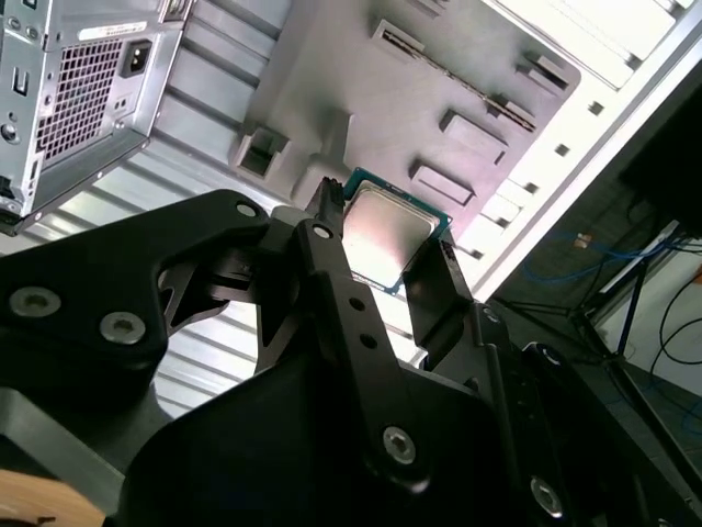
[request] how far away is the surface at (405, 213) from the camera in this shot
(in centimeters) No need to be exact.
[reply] 14 cm
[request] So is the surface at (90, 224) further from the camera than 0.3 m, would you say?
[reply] Yes
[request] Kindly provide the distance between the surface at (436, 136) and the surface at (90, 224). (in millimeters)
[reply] 333 mm
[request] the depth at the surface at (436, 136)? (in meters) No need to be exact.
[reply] 0.36 m
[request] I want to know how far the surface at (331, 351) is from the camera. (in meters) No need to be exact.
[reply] 0.08 m
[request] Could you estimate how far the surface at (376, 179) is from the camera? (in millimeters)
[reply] 140 mm
